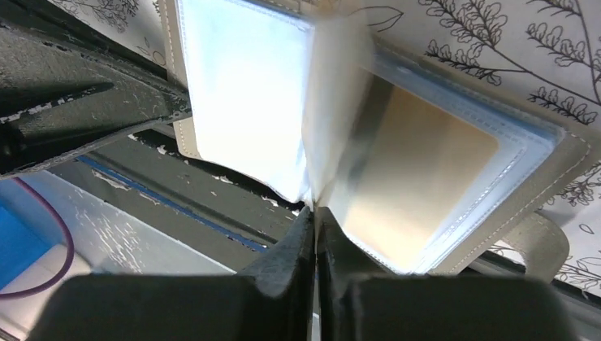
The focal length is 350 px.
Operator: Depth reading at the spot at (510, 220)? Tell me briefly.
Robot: Roughly 12.3 centimetres.
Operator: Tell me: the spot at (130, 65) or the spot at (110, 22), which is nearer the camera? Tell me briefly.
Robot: The spot at (130, 65), by the look of it.
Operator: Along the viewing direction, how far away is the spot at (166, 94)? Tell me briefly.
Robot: Around 15.9 centimetres.
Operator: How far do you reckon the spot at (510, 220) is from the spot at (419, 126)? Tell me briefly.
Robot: ~4.9 centimetres
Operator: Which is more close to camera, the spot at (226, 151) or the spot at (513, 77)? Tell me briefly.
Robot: The spot at (513, 77).
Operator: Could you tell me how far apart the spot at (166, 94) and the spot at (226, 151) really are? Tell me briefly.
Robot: Best guess: 3.8 centimetres.
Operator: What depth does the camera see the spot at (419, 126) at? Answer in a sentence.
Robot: The camera is 11.7 centimetres from the spot at (419, 126).
